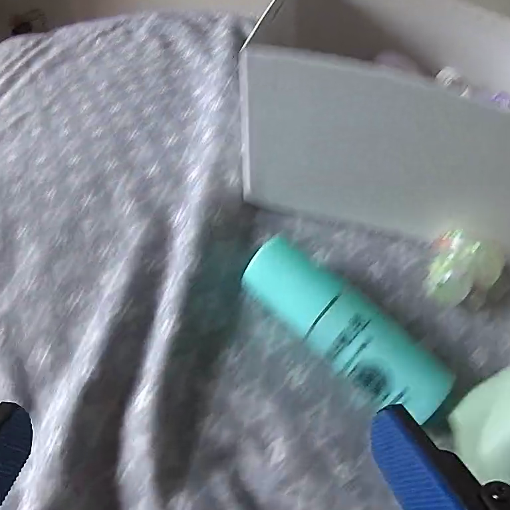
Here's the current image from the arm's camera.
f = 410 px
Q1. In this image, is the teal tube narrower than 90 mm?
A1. yes

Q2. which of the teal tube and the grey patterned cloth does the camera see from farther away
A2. grey patterned cloth

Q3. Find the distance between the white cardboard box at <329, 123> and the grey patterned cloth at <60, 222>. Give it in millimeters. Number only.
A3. 187

